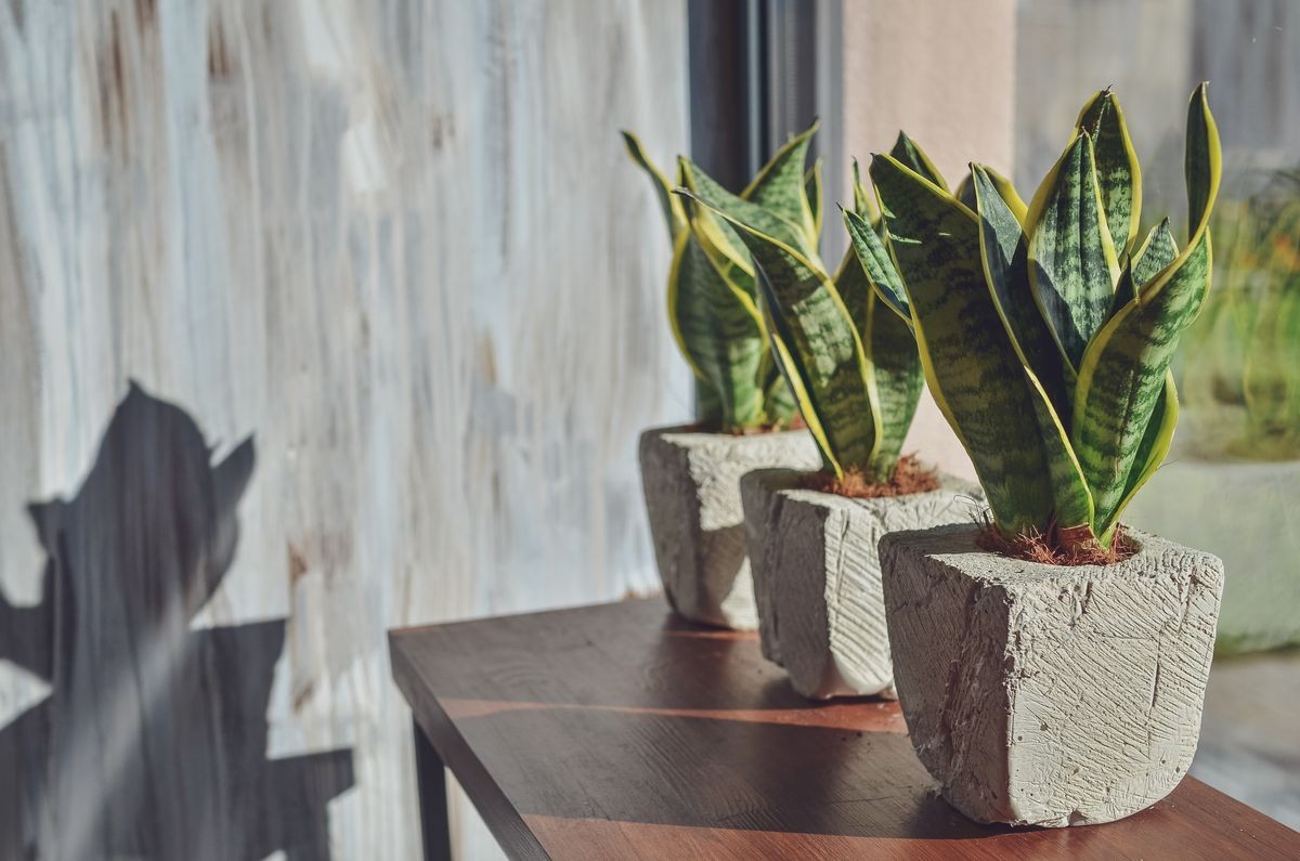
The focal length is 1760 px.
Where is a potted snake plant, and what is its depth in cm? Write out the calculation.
Pixel: (1058, 474)
Edges: (1048, 823), (1090, 101)
Size in pixels = √((1090 − 1048)² + (823 − 101)²) = 723 px
Actual size ≈ 24.4 cm
Depth = focal length × actual size / size in pixels = 1760 × 24.4 / 723 = 59.4 cm
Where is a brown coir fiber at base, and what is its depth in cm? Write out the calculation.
Pixel: (1052, 548)
Edges: (975, 542), (1136, 551)
Size in pixels = √((1136 − 975)² + (551 − 542)²) = 161 px
Actual size ≈ 5.6 cm
Depth = focal length × actual size / size in pixels = 1760 × 5.6 / 161 = 61.2 cm
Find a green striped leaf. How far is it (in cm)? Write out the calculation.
Pixel: (1145, 342)
Edges: (1099, 533), (1204, 89)
Size in pixels = √((1204 − 1099)² + (533 − 89)²) = 456 px
Actual size ≈ 14.9 cm
Depth = focal length × actual size / size in pixels = 1760 × 14.9 / 456 = 57.5 cm
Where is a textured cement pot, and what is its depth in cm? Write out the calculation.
Pixel: (1049, 674)
Edges: (891, 642), (1200, 703)
Size in pixels = √((1200 − 891)² + (703 − 642)²) = 315 px
Actual size ≈ 10.5 cm
Depth = focal length × actual size / size in pixels = 1760 × 10.5 / 315 = 58.7 cm
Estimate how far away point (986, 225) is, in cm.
57.9
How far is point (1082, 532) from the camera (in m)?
0.601
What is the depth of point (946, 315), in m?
0.604
